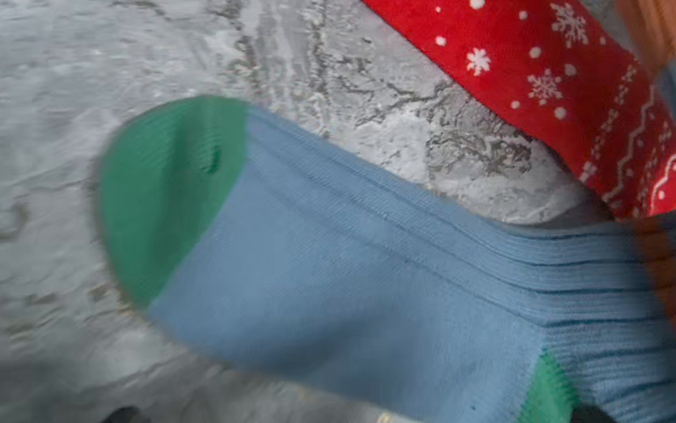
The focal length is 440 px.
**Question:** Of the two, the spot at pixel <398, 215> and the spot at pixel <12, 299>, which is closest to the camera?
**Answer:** spot at pixel <12, 299>

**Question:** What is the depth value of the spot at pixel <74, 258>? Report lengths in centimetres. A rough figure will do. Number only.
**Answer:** 13

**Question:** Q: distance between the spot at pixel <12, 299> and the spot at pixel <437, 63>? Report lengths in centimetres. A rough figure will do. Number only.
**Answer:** 16

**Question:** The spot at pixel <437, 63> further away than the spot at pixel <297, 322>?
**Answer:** yes

